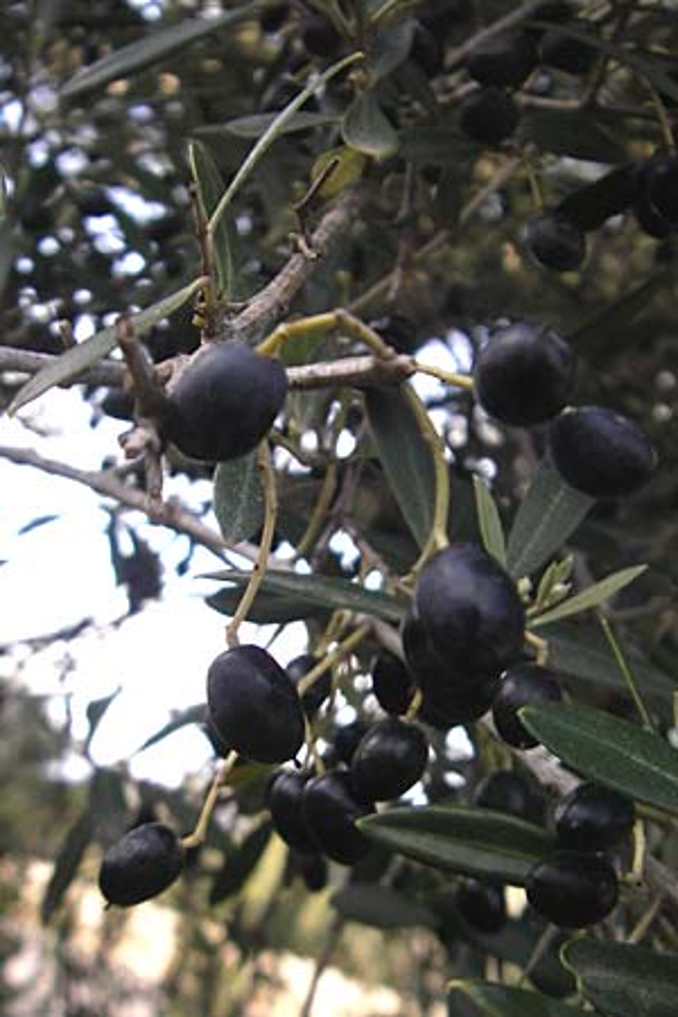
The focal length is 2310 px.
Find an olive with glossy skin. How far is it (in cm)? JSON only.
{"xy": [468, 611], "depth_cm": 29.7}
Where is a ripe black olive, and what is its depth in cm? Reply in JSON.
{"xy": [224, 403], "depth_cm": 28.7}
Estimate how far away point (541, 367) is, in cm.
30.7
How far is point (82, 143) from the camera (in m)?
0.60
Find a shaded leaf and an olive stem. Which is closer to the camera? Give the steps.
Shaded leaf: pixel (150, 50), depth ≈ 44.6 cm
Olive stem: pixel (263, 545), depth ≈ 34.0 cm
Depths: 34.0 < 44.6
Closer to the camera: olive stem
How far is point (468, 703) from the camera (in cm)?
33.2
